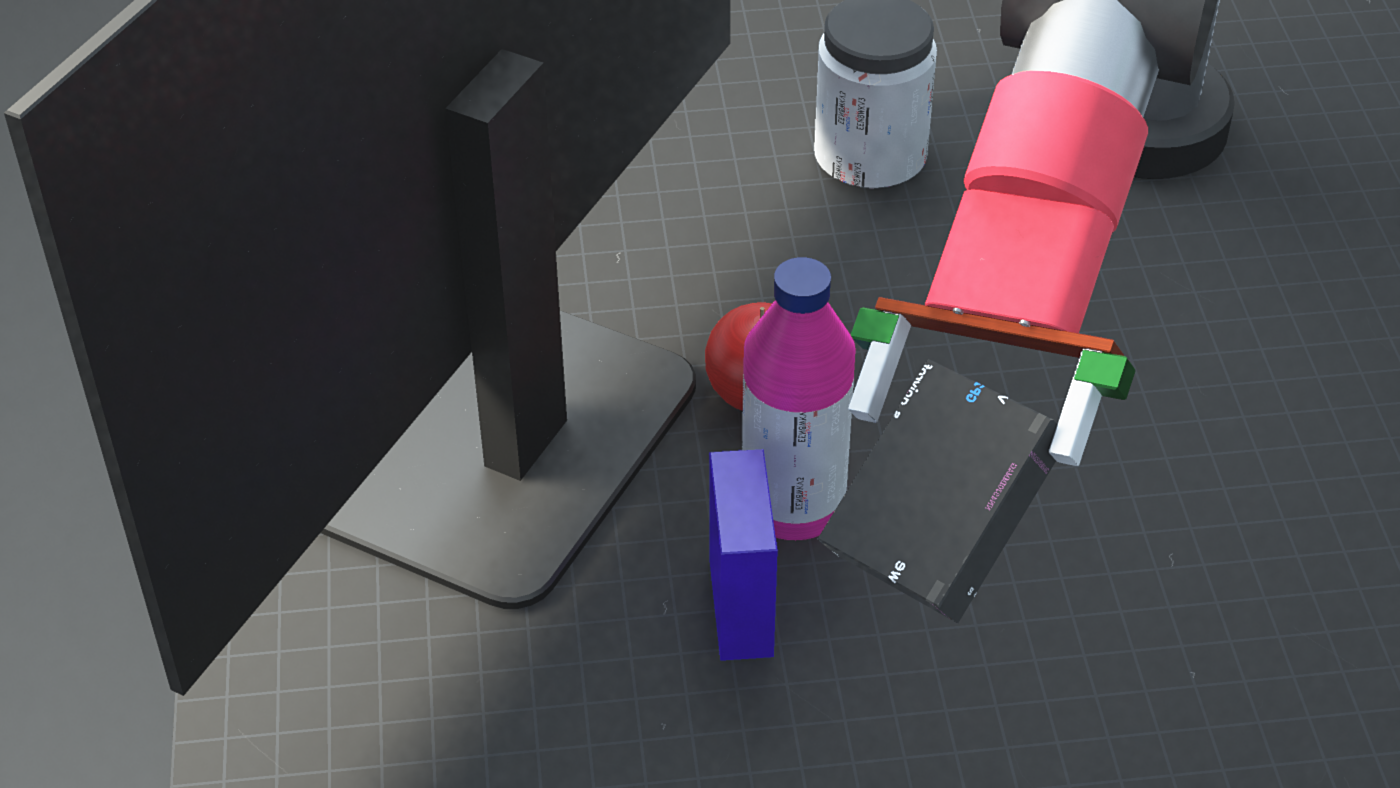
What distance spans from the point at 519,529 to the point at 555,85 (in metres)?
0.255

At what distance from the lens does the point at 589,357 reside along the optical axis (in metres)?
1.395

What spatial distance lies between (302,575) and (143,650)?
1029 millimetres

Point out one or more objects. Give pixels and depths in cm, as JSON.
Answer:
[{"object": "bottle", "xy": [800, 399], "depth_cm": 122.0}, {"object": "monitor", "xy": [350, 281], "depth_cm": 111.3}]

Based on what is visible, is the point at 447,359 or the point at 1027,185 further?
the point at 447,359

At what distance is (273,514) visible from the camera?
3.682 feet

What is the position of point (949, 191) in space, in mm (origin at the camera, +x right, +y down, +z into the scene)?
(168, -136, 1517)

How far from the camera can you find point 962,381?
1.023m

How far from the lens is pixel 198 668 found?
1.107m

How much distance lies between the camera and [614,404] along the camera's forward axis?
136.7 cm

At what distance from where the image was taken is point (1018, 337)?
3.372 ft

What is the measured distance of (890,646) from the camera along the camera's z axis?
1251 mm

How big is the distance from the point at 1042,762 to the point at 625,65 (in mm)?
467

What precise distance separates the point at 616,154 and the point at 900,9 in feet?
0.788

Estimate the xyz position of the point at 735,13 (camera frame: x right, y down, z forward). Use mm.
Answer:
(26, -280, 1655)

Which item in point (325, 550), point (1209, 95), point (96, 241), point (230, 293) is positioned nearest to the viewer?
point (96, 241)

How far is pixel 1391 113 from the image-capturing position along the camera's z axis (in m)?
1.573

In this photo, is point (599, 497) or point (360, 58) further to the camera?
point (599, 497)
